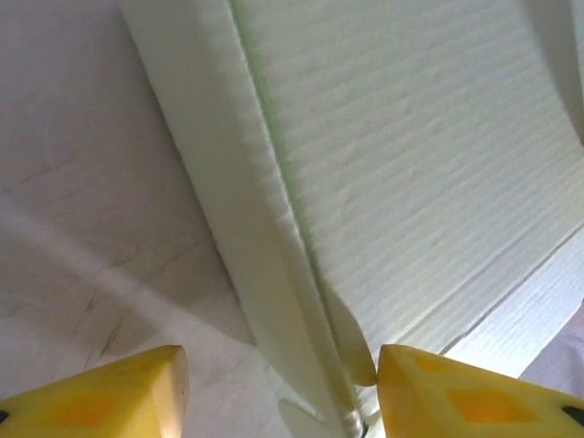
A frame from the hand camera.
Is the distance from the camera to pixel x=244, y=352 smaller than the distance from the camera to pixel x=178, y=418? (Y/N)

N

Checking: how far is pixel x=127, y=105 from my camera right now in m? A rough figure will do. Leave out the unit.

0.09

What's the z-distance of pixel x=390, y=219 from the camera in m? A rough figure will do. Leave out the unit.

0.09

